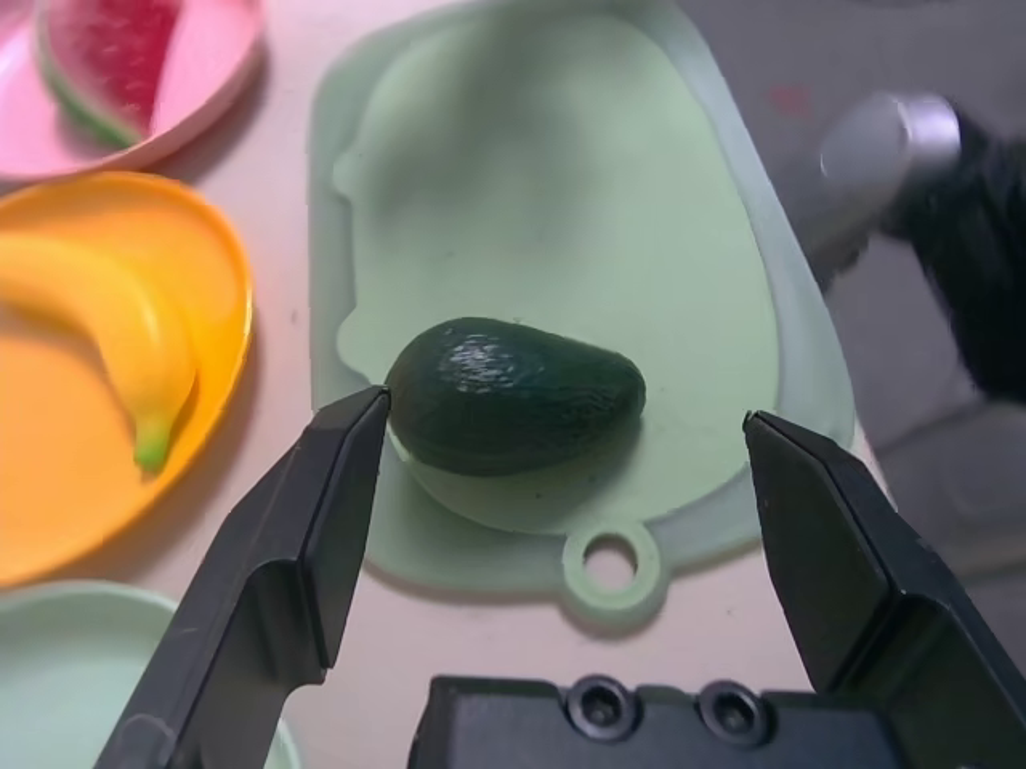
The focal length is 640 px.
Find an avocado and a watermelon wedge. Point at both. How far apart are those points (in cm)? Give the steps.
Avocado: at (492, 396), depth: about 19.7 cm
Watermelon wedge: at (101, 48), depth: about 34.8 cm
Offset in the image plane: about 29.2 cm
Depth offset = 34.8 - 19.7 = 15.1 cm
Distance = sqrt(offset in the image plane^2 + depth offset^2) = sqrt(29.2^2 + 15.1^2) = 32.9 cm
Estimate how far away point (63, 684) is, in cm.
23.0
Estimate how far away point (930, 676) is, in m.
0.075
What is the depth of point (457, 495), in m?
0.241
